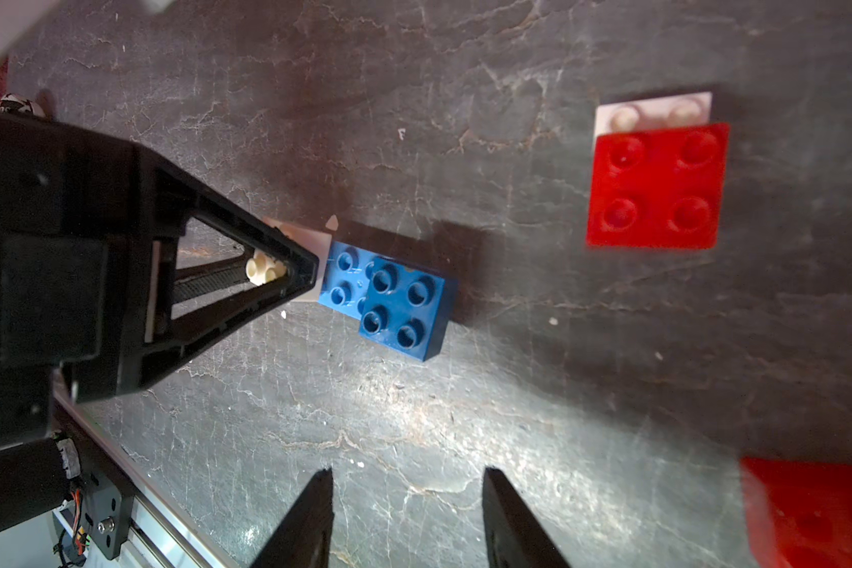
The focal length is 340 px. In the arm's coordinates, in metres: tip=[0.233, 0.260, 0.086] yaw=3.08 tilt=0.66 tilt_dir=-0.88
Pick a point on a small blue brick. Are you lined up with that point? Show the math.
Small blue brick: pixel (403, 311)
Spot straight below the gripper: (479, 413)
Offset right in the image ≈ -0.019 m
Offset up in the image ≈ 0.046 m
Image right, in the arm's axes = (cos(yaw), sin(yaw)) = (cos(3.08), sin(3.08)) = (-0.998, 0.062)
Image up, in the arm's axes = (-sin(yaw), cos(yaw)) = (-0.062, -0.998)
Move = offset right · image right + offset up · image up = -0.019 · (-0.998, 0.062) + 0.046 · (-0.062, -0.998) = (0.016, -0.047) m
New position = tip + move = (0.233, 0.260) + (0.016, -0.047) = (0.249, 0.213) m
Length of the move = √(0.016² + (-0.047)²) = 0.050 m
Lined up (within 0.02 m)? 0.050 ≥ 0.02, so no
